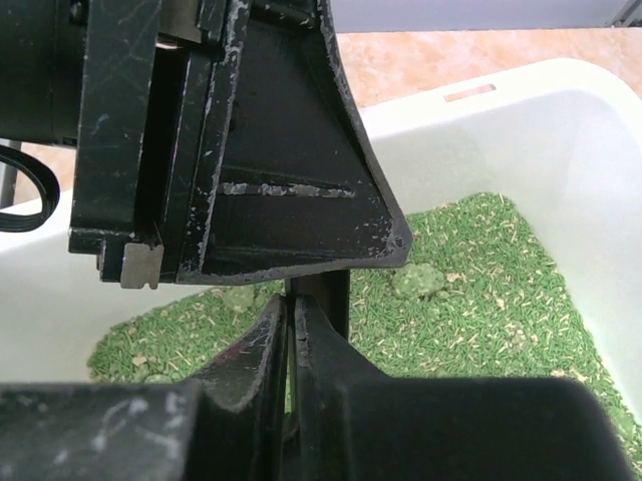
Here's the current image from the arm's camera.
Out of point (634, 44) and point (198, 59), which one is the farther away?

Point (634, 44).

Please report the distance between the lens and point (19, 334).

23.3cm.

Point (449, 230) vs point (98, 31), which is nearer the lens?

Point (98, 31).

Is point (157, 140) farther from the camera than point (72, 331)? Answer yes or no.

No.

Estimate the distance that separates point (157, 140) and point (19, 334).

21.1cm.

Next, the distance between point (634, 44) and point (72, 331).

66.3cm.

